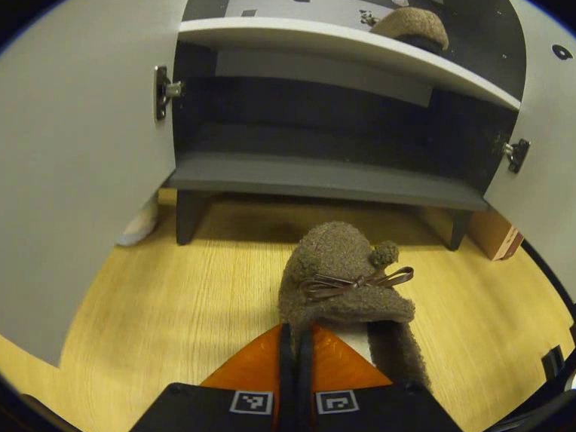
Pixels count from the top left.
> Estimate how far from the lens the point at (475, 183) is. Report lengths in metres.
0.311 metres.
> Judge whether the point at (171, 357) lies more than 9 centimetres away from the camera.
Yes.
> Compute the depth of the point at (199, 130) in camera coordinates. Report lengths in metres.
It's 0.386 metres away.
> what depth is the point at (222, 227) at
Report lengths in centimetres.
It's 37.5 centimetres away.
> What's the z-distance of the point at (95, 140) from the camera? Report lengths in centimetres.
Looks like 11.1 centimetres.
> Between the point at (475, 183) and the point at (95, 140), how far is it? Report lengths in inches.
About 19.0 inches apart.
